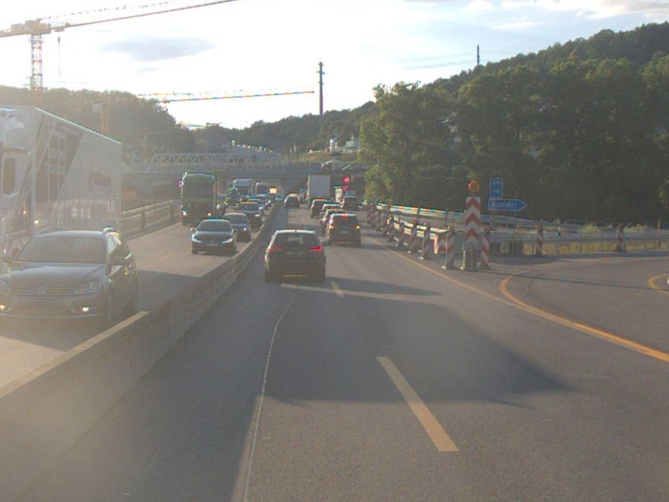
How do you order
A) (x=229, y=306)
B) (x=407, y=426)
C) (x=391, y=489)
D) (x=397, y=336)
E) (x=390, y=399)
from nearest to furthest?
(x=391, y=489), (x=407, y=426), (x=390, y=399), (x=397, y=336), (x=229, y=306)

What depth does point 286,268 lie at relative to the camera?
3114cm

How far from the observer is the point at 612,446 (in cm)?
867

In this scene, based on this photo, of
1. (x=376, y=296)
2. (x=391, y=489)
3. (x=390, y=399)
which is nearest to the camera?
(x=391, y=489)

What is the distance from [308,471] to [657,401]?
15.7 feet

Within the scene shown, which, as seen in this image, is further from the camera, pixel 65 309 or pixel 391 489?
pixel 65 309

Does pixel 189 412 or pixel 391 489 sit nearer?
pixel 391 489

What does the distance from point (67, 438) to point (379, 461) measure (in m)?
2.15

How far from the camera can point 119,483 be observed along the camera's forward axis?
7.11 m

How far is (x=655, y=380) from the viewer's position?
1249 cm

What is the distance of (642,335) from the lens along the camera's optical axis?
59.4ft

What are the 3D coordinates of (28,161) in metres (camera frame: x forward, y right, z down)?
(24.81, -6.64, -1.84)

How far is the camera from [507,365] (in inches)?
543

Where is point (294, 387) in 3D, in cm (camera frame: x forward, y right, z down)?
(1157, -40, 131)

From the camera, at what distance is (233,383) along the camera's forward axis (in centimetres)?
1190

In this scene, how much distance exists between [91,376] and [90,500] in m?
2.45

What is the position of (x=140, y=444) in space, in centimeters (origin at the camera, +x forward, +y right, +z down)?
(851, -144, 136)

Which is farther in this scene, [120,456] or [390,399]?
[390,399]

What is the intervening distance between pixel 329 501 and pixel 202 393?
15.2 ft

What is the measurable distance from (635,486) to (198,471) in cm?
280

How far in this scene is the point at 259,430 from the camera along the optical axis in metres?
9.20

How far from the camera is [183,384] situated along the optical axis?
11.8 m

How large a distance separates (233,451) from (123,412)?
2103 mm
